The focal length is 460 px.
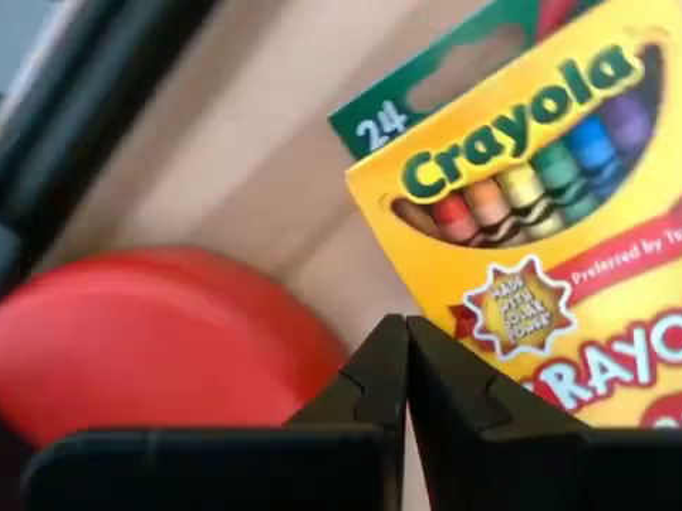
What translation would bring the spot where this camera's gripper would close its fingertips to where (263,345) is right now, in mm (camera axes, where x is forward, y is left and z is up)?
(14, 36, -4)

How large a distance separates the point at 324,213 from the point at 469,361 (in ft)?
0.226

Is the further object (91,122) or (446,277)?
(91,122)

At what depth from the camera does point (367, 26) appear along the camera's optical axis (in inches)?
4.81

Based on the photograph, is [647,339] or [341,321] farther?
[341,321]

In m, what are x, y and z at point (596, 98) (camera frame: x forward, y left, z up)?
(0.084, -0.048, 0.030)

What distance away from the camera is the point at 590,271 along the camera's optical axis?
8.9 cm

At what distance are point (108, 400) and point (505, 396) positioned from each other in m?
0.111

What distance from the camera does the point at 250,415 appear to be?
0.121m

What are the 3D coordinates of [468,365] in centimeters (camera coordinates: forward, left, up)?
(7.6, -2.1, -1.9)

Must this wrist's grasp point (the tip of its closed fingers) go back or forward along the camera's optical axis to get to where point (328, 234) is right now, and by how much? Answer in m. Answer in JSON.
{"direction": "forward", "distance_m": 0.026}

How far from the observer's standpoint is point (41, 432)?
136 millimetres

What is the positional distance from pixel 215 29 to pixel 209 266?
0.068 metres

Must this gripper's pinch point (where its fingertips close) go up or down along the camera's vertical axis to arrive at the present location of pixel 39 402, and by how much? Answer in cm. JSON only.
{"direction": "down", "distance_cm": 2.2}

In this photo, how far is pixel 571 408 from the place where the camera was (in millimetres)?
93

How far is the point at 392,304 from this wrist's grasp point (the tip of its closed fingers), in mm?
25

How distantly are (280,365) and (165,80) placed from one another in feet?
0.297

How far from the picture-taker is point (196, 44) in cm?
13.5

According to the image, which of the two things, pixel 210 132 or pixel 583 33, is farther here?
pixel 210 132

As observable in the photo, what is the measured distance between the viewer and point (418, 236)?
96mm

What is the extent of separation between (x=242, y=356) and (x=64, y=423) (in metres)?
0.059

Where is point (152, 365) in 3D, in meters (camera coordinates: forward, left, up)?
(0.126, 0.051, -0.030)

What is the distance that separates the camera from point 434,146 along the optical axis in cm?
9.3

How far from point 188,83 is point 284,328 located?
0.078 metres

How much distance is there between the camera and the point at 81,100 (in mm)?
130
